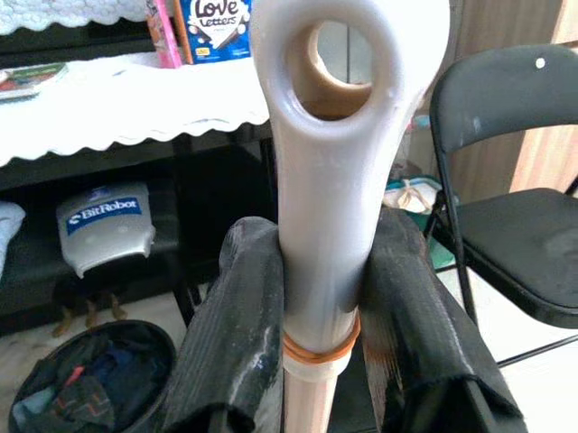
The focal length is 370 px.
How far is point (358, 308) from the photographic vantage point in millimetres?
93

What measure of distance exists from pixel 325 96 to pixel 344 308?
50 millimetres

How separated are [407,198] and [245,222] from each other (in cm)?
120.9

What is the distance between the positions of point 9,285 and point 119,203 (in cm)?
24.8

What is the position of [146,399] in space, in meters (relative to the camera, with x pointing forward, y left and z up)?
(0.689, 0.276, -0.356)

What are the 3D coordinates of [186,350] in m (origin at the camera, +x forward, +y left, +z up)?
(0.060, 0.018, -0.023)

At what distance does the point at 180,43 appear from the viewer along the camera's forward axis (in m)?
0.754

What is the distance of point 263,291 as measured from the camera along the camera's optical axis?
0.067m

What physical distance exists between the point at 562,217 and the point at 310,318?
37.86 inches

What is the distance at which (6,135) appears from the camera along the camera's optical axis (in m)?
0.625

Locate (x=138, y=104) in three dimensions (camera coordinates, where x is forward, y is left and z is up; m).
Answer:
(0.666, 0.280, 0.196)

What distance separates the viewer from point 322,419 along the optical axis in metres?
0.136

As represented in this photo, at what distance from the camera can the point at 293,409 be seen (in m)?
0.131

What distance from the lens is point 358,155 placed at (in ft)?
0.205

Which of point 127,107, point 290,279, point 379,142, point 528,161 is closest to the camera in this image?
point 379,142

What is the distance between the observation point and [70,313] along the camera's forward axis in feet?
3.787

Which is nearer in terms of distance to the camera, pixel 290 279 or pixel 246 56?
pixel 290 279

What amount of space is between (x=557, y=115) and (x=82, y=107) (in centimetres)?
99.6

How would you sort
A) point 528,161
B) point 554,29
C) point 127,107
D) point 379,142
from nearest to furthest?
point 379,142 → point 127,107 → point 554,29 → point 528,161

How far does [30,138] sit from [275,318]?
0.746 m

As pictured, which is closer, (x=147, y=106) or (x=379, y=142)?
(x=379, y=142)

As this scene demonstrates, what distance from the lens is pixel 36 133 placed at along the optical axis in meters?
0.637

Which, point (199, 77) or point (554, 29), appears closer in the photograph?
point (199, 77)
